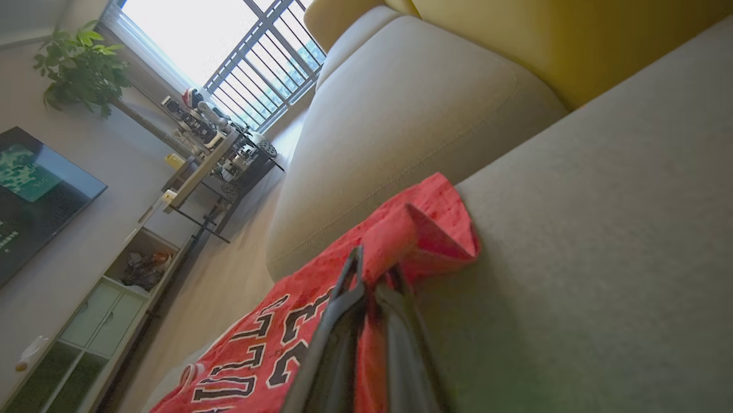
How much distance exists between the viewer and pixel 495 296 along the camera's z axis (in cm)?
15.3

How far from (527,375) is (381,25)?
5.059 ft

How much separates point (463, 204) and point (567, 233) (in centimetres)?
7.8

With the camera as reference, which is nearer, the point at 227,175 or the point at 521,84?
the point at 521,84

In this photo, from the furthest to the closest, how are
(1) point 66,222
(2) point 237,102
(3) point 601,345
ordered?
1. (2) point 237,102
2. (1) point 66,222
3. (3) point 601,345

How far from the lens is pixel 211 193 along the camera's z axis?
273.6 centimetres

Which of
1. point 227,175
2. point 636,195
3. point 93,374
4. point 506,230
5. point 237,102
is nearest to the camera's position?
point 636,195

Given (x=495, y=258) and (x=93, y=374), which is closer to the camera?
(x=495, y=258)

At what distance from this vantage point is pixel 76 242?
6.628 ft

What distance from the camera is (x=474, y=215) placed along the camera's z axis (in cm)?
20.3

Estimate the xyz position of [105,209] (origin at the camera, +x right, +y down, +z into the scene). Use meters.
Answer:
(-2.190, -0.168, 2.301)

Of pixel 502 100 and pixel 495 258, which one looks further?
pixel 502 100

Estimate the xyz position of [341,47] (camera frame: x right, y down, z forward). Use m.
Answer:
(-0.152, -1.070, 1.652)

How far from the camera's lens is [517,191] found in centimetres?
19.2

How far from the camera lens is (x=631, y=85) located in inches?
7.53

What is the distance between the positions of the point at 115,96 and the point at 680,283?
3.711 metres

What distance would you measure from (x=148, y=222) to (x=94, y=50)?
5.470 ft

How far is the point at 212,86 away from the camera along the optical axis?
350.8cm

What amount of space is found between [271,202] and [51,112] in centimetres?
222.2

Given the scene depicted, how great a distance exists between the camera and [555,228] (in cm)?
15.5

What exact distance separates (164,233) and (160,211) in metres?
0.219

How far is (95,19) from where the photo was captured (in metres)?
2.705

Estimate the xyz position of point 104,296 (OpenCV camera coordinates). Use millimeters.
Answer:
(-1680, 430, 1756)
